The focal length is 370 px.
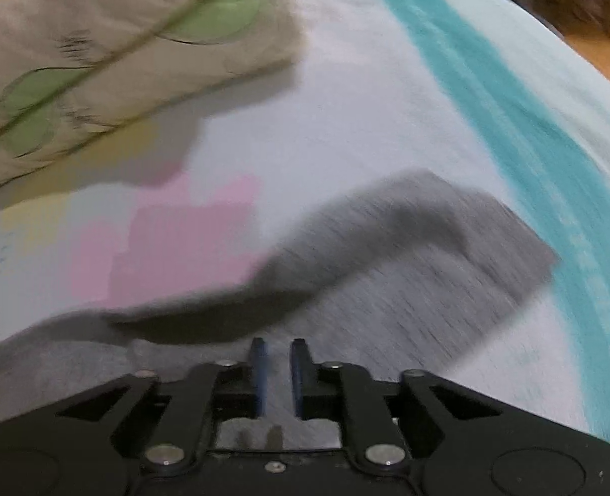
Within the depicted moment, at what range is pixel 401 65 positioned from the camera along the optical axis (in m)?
0.378

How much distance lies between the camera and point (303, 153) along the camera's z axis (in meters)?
0.315

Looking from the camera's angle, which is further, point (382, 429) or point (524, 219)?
point (524, 219)

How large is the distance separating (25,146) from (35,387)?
0.302 m

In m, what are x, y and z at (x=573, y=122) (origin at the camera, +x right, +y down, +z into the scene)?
(0.277, -0.129, 0.294)

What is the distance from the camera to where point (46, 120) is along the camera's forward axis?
0.333m

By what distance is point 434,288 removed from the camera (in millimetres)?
225

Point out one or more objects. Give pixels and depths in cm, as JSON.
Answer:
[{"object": "cloth", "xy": [418, 248], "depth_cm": 24.1}]

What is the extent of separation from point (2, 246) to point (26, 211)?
0.052 m

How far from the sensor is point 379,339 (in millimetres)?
211

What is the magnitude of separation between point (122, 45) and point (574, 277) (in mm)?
430

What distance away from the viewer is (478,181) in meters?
0.269

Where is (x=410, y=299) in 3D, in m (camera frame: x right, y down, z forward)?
(0.066, 0.031, 0.224)

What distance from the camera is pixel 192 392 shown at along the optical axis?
0.076m

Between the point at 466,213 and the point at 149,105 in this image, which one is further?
the point at 149,105

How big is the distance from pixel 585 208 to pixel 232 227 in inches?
11.33

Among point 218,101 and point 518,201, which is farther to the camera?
point 218,101

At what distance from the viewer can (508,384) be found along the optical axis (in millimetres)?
182
